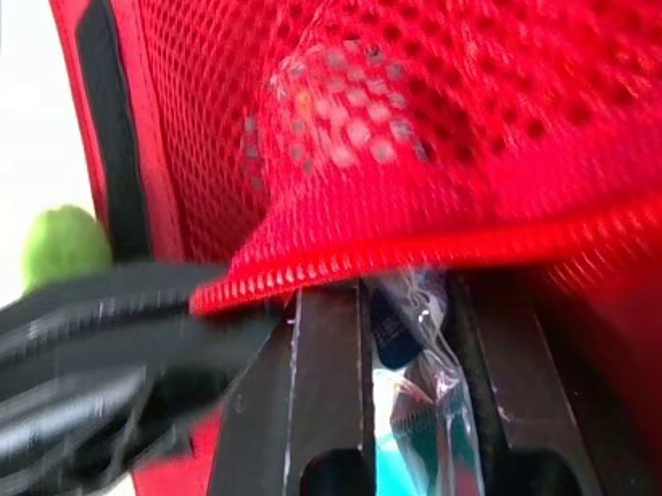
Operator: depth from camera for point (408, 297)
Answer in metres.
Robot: 0.077 m.
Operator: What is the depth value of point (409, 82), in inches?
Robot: 3.7 in.
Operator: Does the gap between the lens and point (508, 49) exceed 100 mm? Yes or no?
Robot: No.
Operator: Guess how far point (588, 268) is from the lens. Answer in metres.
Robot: 0.074 m.
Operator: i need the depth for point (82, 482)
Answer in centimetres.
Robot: 9.8 cm.
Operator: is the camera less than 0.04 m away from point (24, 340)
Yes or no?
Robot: No.
